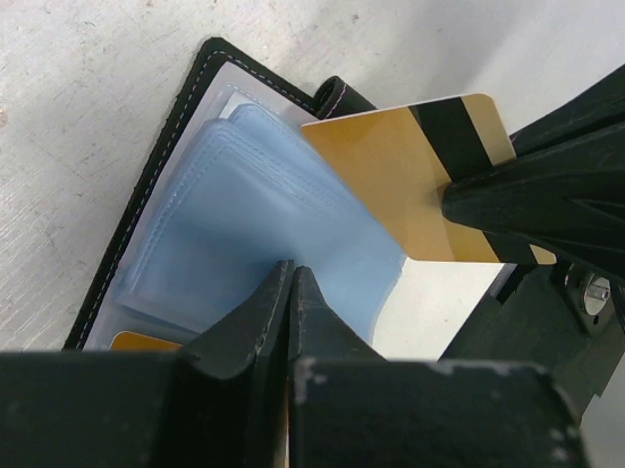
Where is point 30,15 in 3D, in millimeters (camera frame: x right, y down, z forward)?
(-71, -55, 108)

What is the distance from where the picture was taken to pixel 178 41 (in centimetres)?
12.8

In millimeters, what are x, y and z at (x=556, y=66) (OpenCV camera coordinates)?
(124, -85, 223)

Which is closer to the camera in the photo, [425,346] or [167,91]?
[167,91]

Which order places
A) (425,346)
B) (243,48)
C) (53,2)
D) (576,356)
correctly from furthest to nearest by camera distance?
(576,356) > (425,346) > (243,48) > (53,2)

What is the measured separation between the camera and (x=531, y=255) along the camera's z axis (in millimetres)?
146

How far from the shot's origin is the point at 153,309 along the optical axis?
12.8 centimetres

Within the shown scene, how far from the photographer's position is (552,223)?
0.367 feet

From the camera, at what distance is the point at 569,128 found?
100mm

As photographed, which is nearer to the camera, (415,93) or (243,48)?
(243,48)

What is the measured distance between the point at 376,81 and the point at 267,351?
0.122m

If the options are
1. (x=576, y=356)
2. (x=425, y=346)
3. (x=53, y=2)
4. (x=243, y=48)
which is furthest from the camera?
(x=576, y=356)

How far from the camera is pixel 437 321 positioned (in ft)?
0.691

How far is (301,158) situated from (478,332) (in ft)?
0.498

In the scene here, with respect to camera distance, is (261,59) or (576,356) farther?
(576,356)

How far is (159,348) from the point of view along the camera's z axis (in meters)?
0.132

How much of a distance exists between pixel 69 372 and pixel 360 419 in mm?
22

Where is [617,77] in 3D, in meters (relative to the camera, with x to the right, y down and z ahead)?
(0.065, -0.033, 0.094)

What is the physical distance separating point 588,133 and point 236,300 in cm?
10.5

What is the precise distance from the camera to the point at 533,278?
25.1 centimetres

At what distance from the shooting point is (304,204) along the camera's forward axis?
147 mm

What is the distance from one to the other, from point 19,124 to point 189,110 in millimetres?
44
